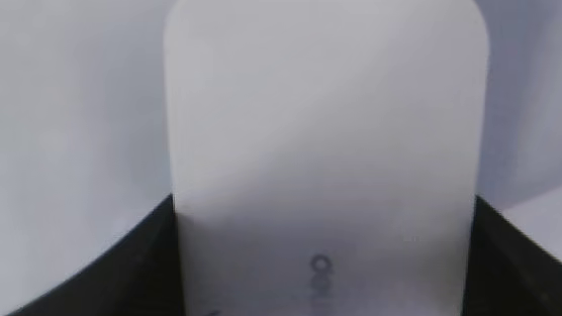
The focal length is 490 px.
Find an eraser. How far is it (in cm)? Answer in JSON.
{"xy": [323, 125], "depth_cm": 9.8}
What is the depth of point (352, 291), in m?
0.106
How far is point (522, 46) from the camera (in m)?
0.123
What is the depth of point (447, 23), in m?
0.094
